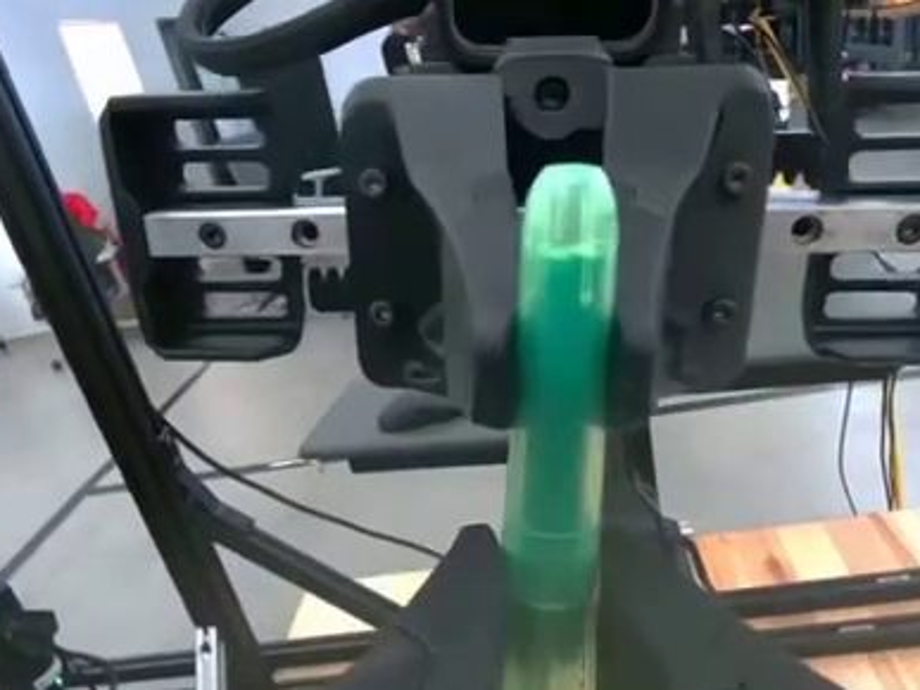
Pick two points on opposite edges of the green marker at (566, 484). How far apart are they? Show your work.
True span ≈ 1.1 cm
Edges: (506, 482), (601, 486)
Apparent span = √((601 − 506)² + (486 − 482)²) = 95 px
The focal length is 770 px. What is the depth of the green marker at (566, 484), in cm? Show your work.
Depth = focal length × true span ÷ apparent span = 770 × 1.1 ÷ 95 = 8.9 cm
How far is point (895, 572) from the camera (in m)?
0.698
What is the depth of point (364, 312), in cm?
15.3
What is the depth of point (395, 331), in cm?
15.4
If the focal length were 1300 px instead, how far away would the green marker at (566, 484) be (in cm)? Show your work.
Depth = focal length × true span ÷ apparent span = 1300 × 1.1 ÷ 95 = 15.1 cm
